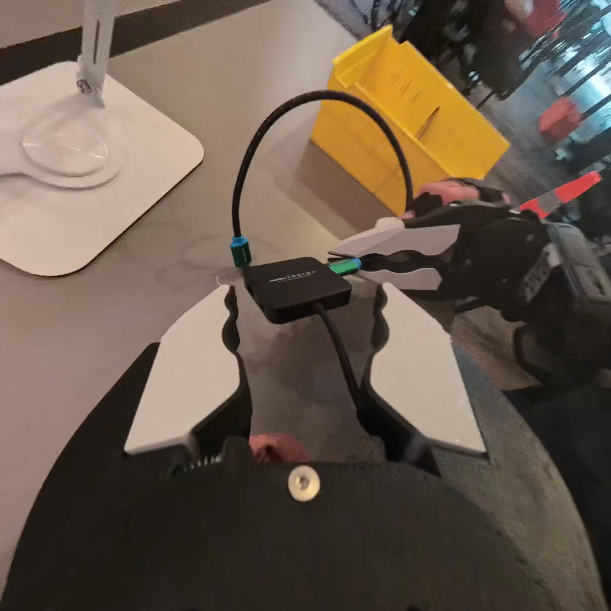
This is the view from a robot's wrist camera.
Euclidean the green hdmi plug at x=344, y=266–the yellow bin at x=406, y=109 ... 442 mm
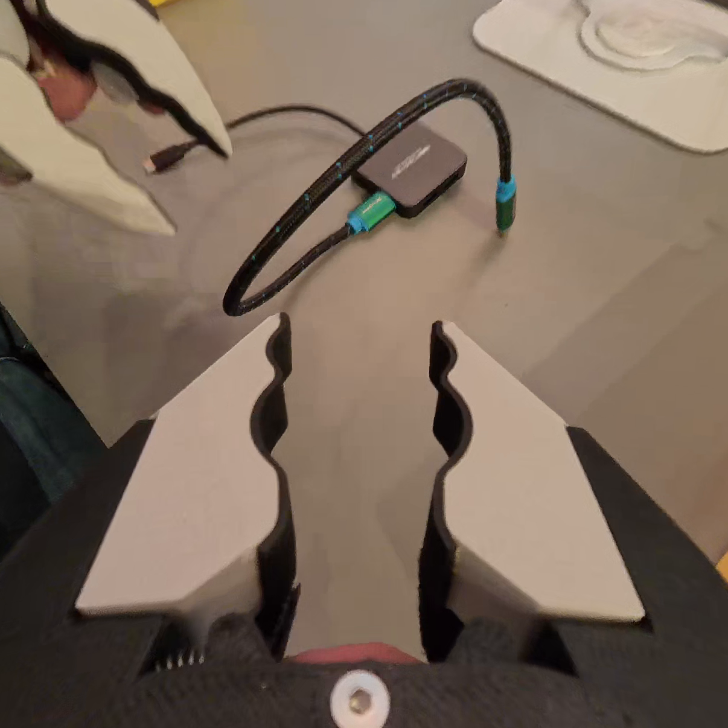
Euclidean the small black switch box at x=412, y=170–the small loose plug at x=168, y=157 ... 173 mm
